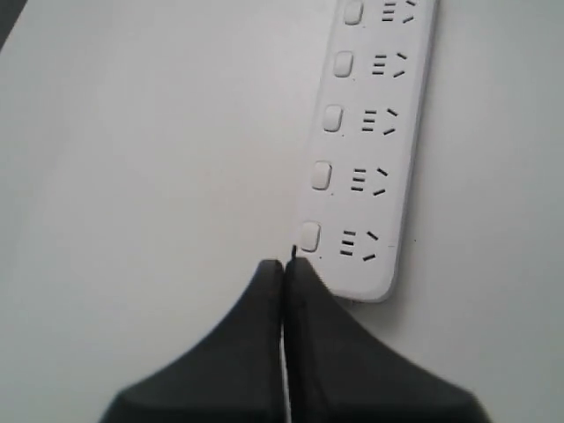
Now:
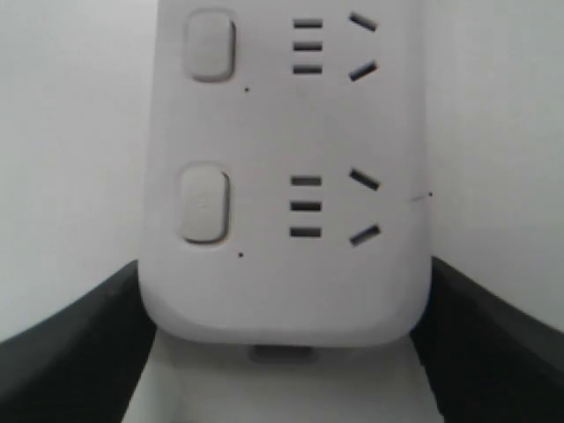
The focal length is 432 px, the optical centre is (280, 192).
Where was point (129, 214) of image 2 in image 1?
[282, 240]
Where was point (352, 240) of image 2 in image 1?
[363, 258]
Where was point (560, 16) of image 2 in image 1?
[492, 163]
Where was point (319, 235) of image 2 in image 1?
[351, 255]
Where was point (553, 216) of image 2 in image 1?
[473, 260]
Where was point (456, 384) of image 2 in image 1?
on the gripper
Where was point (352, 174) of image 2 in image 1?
[367, 233]
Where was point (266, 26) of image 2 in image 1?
[341, 172]
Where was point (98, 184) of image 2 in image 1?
[271, 226]
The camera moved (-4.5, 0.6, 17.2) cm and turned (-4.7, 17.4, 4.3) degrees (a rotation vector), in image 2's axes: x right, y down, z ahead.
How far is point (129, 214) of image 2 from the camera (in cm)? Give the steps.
In image 1: (282, 240)
Lens distortion: small
Corrected for the turn = (282, 240) rotated by (4.7, -17.4, -4.3) degrees = (150, 210)
Shift in x = 150 - 129 = 21 px
Pixels from centre = 150 - 280 = -130 px
Depth = (focal length * move right - pixels from centre * move ahead) / shift = (432 * (-4.5) - (-130) * 17.2) / 21 = (-1944 - (-2236)) / 21 = 292 / 21 = 13.9 cm
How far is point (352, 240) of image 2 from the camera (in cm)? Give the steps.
In image 1: (363, 258)
Lens distortion: small
Corrected for the turn = (363, 258) rotated by (4.7, -17.4, -4.3) degrees = (234, 220)
Shift in x = 234 - 352 = -118 px
Pixels from centre = 234 - 280 = -46 px
Depth = (focal length * move right - pixels from centre * move ahead) / shift = (432 * (-4.5) - (-46) * 17.2) / (-118) = (-1944 - (-791.2)) / (-118) = -1152.8 / (-118) = 9.8 cm
